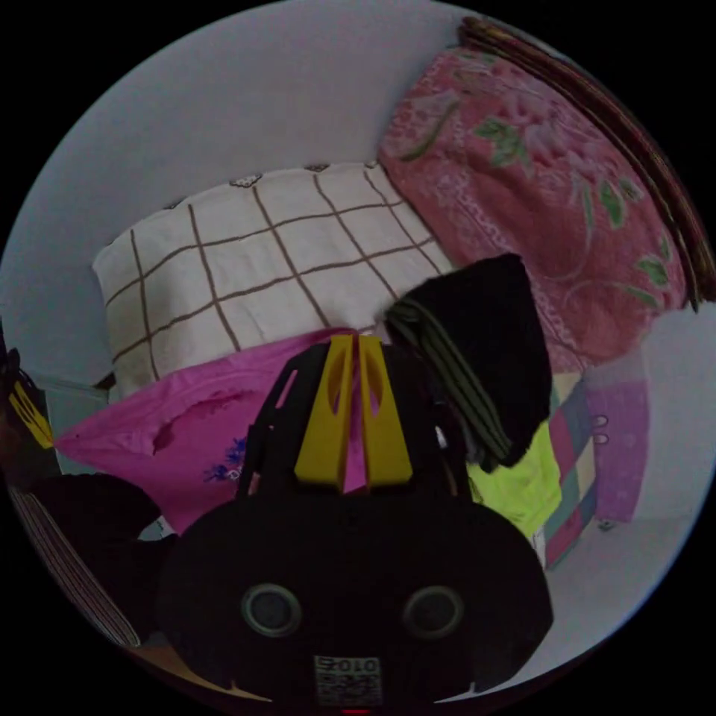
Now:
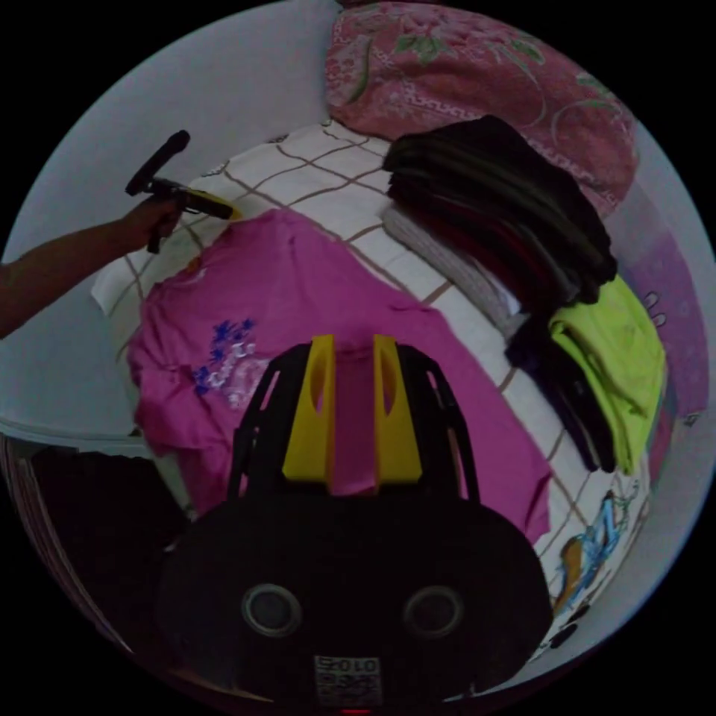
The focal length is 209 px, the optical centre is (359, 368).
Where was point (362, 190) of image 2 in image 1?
[371, 276]
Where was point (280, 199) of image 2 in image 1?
[293, 257]
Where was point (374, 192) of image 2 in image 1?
[380, 282]
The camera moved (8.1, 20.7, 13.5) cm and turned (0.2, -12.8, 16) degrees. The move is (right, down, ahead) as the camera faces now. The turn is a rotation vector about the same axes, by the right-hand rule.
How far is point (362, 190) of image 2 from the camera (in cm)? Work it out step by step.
Match in image 1: (371, 276)
Lens distortion: too large to triangulate
Estimated depth ~ 47.9 cm
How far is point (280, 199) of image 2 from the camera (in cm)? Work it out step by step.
Match in image 1: (293, 257)
Lens distortion: too large to triangulate
Estimated depth ~ 46.1 cm
